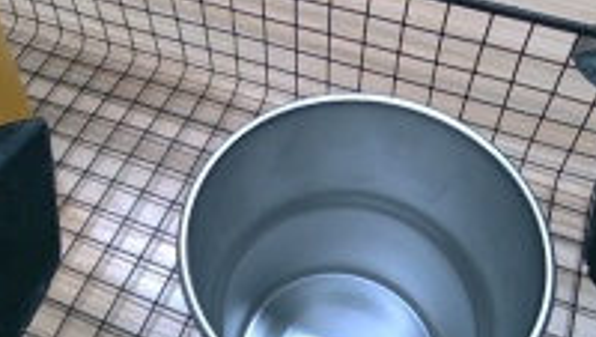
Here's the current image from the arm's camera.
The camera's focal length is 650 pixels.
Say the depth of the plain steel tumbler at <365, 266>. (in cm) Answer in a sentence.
From the lens, the plain steel tumbler at <365, 266> is about 21.8 centimeters away.
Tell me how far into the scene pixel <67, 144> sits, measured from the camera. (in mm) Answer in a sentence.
In camera coordinates, pixel <67, 144> has a depth of 262 millimeters.
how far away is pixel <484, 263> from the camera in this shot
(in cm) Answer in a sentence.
Seen from the camera, pixel <484, 263> lies at a depth of 17.3 centimeters.
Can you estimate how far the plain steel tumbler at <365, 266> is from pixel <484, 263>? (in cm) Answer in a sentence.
The vector from pixel <484, 263> to the plain steel tumbler at <365, 266> has a length of 5.3 centimeters.
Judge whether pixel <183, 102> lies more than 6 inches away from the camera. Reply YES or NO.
YES
